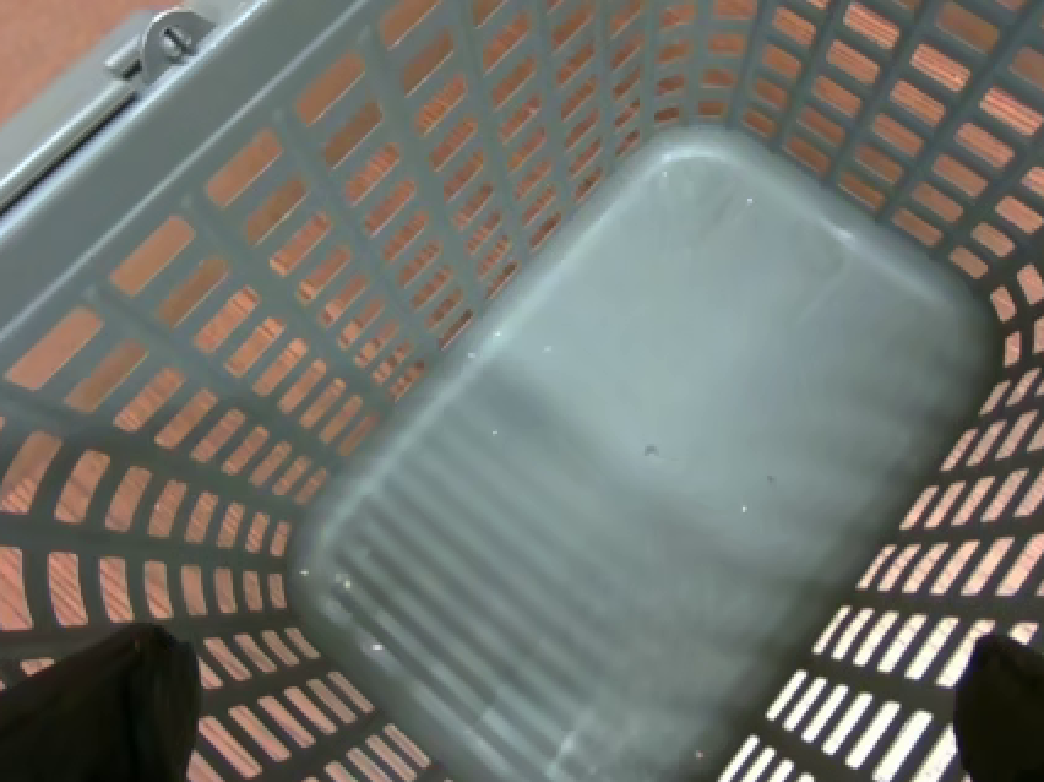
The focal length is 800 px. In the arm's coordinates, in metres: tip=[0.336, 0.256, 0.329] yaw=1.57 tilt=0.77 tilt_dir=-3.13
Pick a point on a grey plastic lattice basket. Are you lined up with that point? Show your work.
Grey plastic lattice basket: at (846, 189)
Spot straight below the gripper: (565, 653)
Offset right in the image ≈ 0.151 m
Offset up in the image ≈ 0.241 m
Image right, in the arm's axes = (cos(yaw), sin(yaw)) = (cos(1.57), sin(1.57)) = (0.001, 1.000)
Image up, in the arm's axes = (-sin(yaw), cos(yaw)) = (-1.000, 0.001)
Move = offset right × image right + offset up × image up = 0.151 × (0.001, 1.000) + 0.241 × (-1.000, 0.001) = (-0.241, 0.151) m
Target = tip + move = (0.336, 0.256) + (-0.241, 0.151) = (0.095, 0.407) m
Length of the move = √((-0.241)² + 0.151²) = 0.284 m
Lined up (within 0.02 m)? 0.284 ≥ 0.02, so no
